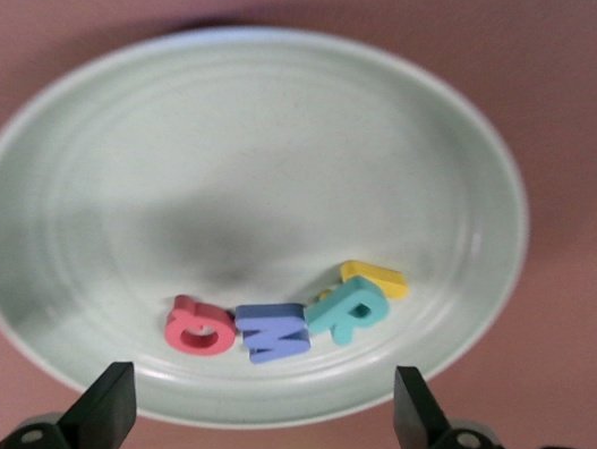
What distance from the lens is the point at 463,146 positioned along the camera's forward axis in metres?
0.15

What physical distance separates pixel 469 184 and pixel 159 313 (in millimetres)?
145

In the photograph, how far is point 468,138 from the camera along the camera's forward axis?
0.14m

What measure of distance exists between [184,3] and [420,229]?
121mm

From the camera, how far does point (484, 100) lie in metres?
0.15

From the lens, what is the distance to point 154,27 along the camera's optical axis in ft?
0.42

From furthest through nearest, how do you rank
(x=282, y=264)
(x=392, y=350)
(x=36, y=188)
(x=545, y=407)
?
(x=545, y=407)
(x=392, y=350)
(x=282, y=264)
(x=36, y=188)

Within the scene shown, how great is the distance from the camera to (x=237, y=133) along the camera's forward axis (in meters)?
0.15

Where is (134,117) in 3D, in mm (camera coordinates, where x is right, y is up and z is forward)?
(-53, 35, 141)

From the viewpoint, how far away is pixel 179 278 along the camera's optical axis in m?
0.19

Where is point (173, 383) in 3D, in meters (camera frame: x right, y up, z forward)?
(-0.064, -0.081, 0.223)

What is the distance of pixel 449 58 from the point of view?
5.63 inches

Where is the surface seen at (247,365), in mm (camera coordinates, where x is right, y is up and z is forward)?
(-27, -74, 230)

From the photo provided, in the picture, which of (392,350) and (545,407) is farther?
(545,407)

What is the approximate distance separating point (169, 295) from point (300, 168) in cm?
8.7

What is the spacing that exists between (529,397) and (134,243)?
0.27 meters

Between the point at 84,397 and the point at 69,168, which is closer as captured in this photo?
the point at 84,397

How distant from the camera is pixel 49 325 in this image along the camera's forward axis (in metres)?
0.18

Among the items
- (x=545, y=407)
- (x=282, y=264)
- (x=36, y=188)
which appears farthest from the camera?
(x=545, y=407)

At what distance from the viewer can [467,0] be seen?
0.432 ft

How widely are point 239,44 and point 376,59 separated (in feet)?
0.12

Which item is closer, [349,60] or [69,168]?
[349,60]

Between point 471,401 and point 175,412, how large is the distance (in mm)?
193
